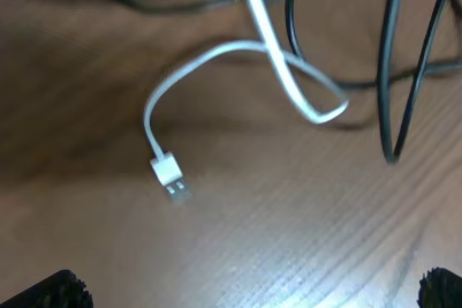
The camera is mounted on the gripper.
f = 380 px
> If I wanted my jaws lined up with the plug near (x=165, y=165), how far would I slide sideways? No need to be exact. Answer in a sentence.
The off-center distance of the plug near (x=165, y=165) from the gripper centerline is 5 centimetres left.
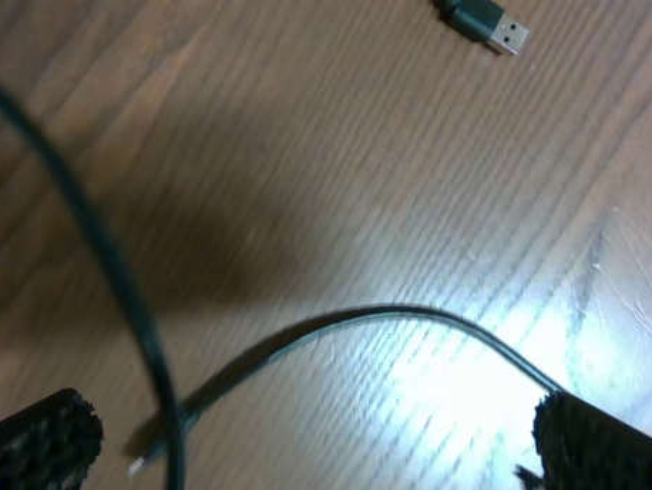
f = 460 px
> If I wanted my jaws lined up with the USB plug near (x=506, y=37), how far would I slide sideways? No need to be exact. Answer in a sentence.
The off-center distance of the USB plug near (x=506, y=37) from the gripper centerline is 8 centimetres right.
